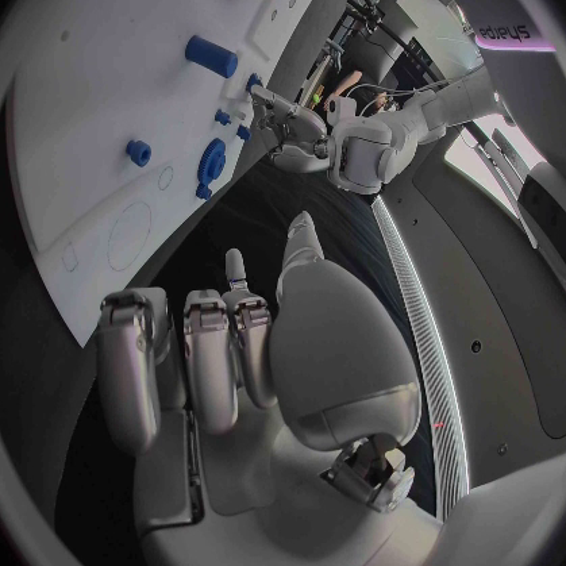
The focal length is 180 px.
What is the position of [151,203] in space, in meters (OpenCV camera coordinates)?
(-0.139, -0.066, 0.155)

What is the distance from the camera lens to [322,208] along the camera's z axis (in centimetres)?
164.6

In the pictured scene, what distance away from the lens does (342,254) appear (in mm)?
1405

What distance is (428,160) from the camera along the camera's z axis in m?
1.955

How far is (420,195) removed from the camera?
77.79 inches

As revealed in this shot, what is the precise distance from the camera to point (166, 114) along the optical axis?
0.098m

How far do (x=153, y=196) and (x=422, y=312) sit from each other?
1.925 m

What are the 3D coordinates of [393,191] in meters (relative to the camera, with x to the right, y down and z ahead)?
(1.881, -1.236, 2.570)

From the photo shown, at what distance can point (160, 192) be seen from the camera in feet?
0.525

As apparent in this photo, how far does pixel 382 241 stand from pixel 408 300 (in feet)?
3.507

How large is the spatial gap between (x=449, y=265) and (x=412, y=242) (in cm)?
62.0

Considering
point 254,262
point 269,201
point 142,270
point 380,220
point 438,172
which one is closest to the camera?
point 142,270

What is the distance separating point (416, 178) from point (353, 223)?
1.409m

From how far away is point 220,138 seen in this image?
0.235 m

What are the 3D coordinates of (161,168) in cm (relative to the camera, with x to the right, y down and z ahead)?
(-12.2, -9.0, 14.3)

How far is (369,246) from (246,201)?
1.482m

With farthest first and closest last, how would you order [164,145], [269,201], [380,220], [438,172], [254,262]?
[380,220] → [438,172] → [269,201] → [254,262] → [164,145]

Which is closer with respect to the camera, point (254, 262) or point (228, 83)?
point (228, 83)

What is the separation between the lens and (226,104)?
0.625ft

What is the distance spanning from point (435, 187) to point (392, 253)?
97.3 cm

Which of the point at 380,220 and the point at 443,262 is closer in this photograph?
the point at 443,262

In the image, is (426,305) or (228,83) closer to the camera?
(228,83)

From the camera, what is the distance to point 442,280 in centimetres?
137.4
